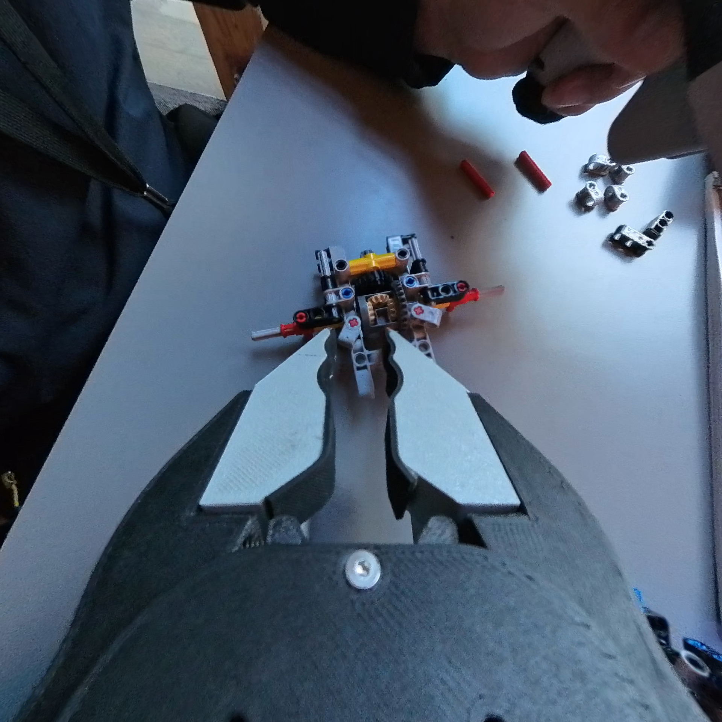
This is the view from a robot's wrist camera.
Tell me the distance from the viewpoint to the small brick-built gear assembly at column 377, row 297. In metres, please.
0.152 m

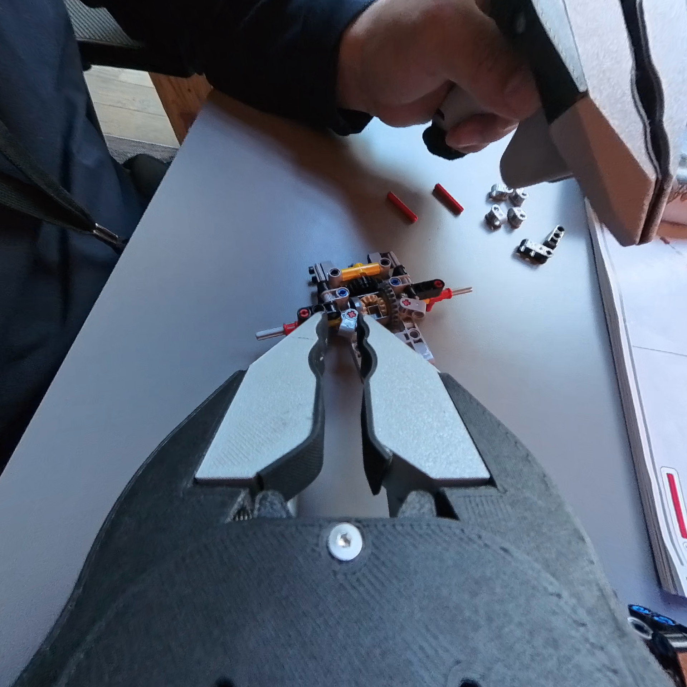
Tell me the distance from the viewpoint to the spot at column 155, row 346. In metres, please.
0.166 m

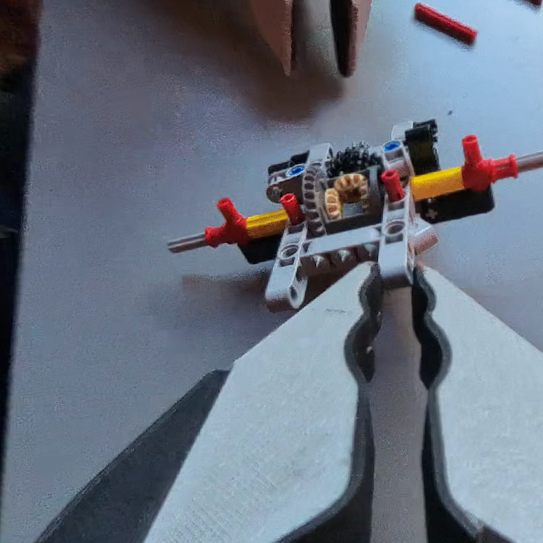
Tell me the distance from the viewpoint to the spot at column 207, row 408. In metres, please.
0.091 m

